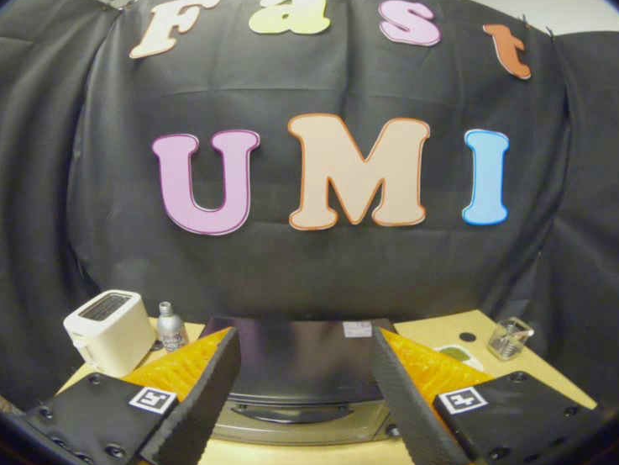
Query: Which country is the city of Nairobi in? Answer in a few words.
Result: Kenya
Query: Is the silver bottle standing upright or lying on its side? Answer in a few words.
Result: Standing upright
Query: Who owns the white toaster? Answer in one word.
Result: Unknown
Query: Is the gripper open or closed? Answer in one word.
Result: Open
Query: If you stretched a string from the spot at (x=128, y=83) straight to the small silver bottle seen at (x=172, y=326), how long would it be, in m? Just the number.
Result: 0.803
